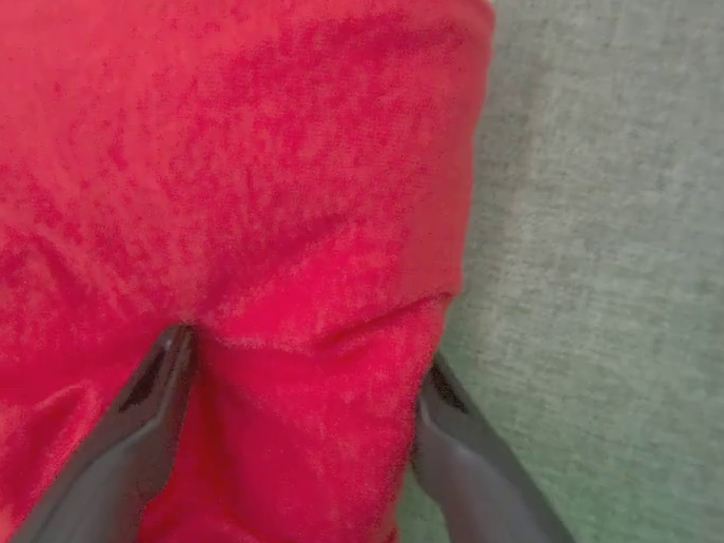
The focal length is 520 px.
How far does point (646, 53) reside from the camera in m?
0.111

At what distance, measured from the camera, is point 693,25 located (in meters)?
0.110

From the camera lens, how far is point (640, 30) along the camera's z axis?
0.370ft

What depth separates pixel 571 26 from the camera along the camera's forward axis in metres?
0.116

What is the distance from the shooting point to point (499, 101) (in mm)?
116

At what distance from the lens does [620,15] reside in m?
0.114

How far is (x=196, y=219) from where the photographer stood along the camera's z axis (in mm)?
99

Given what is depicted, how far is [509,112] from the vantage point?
115 mm
